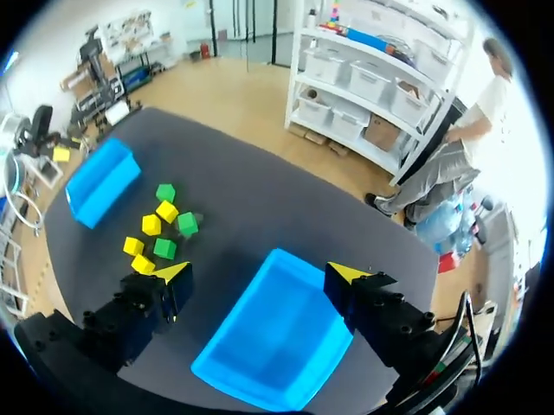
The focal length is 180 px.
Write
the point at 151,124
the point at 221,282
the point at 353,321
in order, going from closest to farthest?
the point at 353,321 → the point at 221,282 → the point at 151,124

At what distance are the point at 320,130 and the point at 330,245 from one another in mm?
1305

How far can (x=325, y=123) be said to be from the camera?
137.6 cm

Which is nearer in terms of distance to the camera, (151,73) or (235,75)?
(235,75)

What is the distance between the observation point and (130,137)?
495 millimetres

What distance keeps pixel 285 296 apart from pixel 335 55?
4.737 ft

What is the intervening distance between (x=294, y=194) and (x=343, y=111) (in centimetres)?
114.6

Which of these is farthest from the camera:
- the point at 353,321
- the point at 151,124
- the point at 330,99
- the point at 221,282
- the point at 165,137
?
the point at 330,99

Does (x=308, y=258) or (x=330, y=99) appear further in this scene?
(x=330, y=99)

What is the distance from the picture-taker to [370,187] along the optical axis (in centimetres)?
126.8

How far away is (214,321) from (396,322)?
0.957ft

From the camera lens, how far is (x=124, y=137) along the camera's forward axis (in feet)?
1.634

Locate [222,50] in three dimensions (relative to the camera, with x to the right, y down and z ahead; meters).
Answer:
(-0.937, -3.281, 2.862)

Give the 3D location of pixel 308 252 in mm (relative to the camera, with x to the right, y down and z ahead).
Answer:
(76, 92, 315)

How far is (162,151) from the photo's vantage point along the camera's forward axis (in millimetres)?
448

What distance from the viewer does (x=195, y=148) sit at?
1.476ft

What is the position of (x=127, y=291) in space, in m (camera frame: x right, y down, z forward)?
(-0.057, 0.037, 0.053)

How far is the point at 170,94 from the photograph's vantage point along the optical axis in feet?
6.888

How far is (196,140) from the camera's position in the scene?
466 mm

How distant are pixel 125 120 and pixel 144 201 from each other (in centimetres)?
51.7

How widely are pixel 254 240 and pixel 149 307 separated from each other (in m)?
0.278

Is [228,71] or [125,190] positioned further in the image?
[228,71]

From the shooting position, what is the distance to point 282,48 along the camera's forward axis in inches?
91.17
